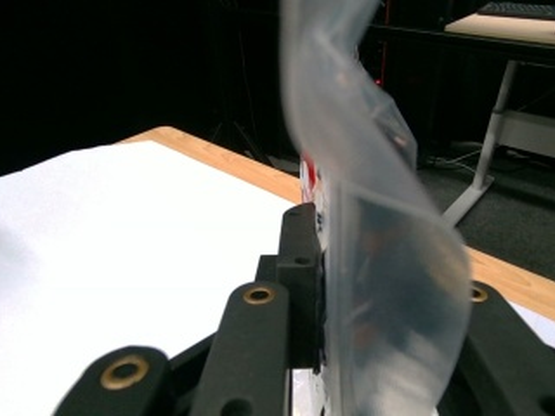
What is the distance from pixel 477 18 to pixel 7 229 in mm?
1294

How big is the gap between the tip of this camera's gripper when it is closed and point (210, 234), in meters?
0.36

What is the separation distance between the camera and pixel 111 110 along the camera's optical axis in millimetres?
1411

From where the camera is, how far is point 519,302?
0.34 metres

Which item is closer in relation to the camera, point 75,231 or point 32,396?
point 32,396

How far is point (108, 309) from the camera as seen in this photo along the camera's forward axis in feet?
1.21

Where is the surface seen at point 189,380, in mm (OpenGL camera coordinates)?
(-15, -31, -68)

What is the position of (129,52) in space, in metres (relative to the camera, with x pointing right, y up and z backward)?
(-0.520, 0.550, -1.381)

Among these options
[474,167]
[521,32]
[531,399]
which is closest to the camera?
[531,399]

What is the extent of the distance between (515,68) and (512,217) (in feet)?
1.94

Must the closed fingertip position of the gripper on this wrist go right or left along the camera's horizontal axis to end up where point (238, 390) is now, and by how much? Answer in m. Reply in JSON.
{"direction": "left", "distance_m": 0.024}

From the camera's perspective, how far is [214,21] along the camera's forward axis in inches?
56.56

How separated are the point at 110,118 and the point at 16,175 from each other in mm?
893

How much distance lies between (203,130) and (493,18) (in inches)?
47.64

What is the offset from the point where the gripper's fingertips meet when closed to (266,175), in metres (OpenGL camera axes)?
(-0.034, 0.055, -0.461)

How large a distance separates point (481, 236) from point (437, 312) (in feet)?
5.09

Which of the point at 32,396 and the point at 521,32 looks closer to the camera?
the point at 32,396

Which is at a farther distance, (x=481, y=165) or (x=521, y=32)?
(x=481, y=165)

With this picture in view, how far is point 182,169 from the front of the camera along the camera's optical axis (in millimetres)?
587

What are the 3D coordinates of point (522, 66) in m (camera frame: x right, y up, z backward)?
(1.017, 0.587, -1.466)

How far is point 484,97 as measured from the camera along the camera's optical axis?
172.7 centimetres

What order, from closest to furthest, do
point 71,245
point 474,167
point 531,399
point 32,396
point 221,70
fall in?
point 531,399
point 32,396
point 71,245
point 221,70
point 474,167

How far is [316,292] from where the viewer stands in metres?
0.08

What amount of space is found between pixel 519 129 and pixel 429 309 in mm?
1697

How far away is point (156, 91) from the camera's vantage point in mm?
1514

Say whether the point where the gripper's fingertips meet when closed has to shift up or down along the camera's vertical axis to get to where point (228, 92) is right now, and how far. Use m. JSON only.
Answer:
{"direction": "up", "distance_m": 0.491}

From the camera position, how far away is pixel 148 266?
0.42 metres
